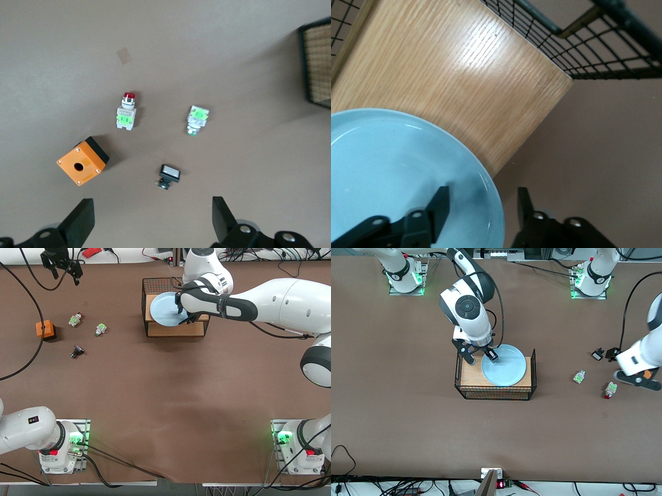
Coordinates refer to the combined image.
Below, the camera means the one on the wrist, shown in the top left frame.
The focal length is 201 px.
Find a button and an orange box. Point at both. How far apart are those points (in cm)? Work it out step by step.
Button: at (126, 111), depth ≈ 43.9 cm
Orange box: at (83, 161), depth ≈ 44.0 cm
Offset across the image ≈ 14.5 cm
Depth offset = 44.0 − 43.9 = 0.1 cm
Distance = √(offset across the image² + depth offset²) = √(14.5² + 0.1²) = 14.5 cm
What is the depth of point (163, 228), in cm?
58.1
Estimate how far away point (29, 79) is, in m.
0.45
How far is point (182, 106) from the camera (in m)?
0.46
